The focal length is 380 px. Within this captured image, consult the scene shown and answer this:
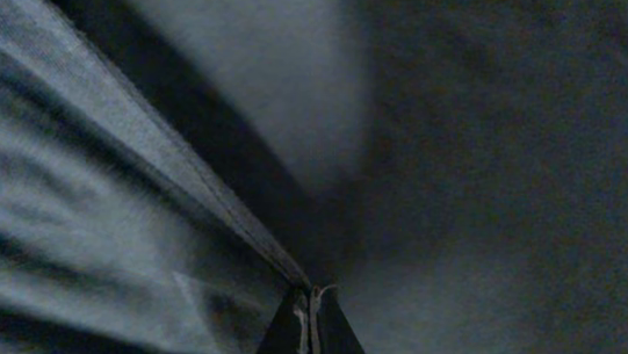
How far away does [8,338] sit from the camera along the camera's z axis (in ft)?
0.328

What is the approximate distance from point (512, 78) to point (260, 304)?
11.7 cm

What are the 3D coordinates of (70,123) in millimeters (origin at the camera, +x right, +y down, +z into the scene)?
(-67, -15, 101)

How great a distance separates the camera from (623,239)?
15.2 centimetres

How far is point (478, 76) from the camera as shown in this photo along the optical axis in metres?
0.133

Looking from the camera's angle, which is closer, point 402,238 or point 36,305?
point 36,305

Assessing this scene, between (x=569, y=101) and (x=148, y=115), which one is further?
(x=569, y=101)

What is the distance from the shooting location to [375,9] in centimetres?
12.1

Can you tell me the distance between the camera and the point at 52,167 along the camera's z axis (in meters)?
0.099

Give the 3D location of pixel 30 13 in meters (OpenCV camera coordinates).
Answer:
(-0.075, -0.043, 0.097)

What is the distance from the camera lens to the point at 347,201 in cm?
12.3

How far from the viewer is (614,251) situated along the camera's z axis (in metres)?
0.151

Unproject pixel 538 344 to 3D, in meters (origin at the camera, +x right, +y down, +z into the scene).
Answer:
(0.087, 0.065, 0.147)

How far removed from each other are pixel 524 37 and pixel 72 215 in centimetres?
15.8

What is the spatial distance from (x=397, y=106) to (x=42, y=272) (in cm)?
11.7

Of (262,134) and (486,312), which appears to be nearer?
(262,134)

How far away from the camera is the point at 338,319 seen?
0.077 m

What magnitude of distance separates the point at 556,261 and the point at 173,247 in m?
0.139

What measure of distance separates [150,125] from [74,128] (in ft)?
0.065

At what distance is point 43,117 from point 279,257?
0.252ft

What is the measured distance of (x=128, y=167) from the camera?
0.345 feet
